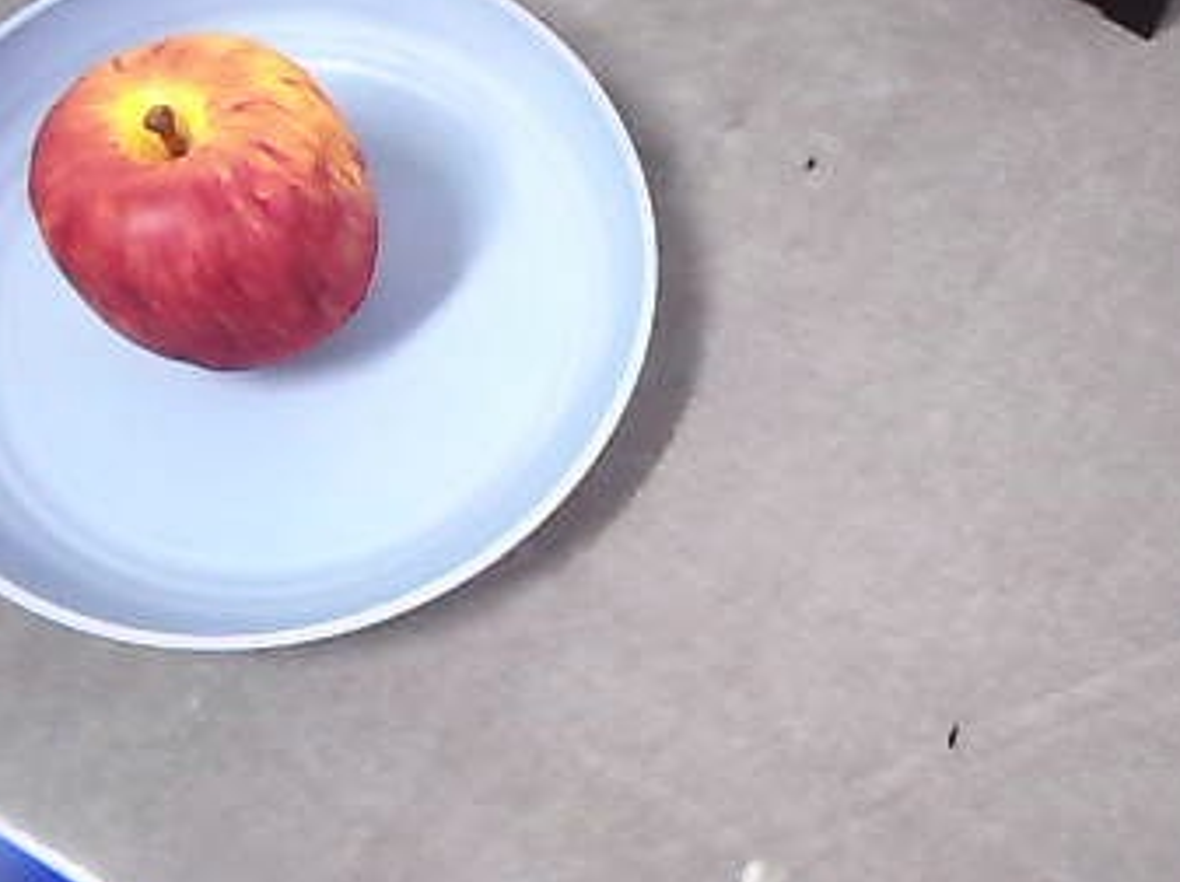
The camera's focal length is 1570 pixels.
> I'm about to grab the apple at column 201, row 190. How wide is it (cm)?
About 7.1 cm, judging by the image.
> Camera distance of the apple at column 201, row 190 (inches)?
About 13.0 in from the camera.
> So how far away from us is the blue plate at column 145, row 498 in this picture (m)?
I'd say 0.391 m.
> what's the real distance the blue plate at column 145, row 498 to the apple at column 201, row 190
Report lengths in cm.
It's about 9.1 cm.
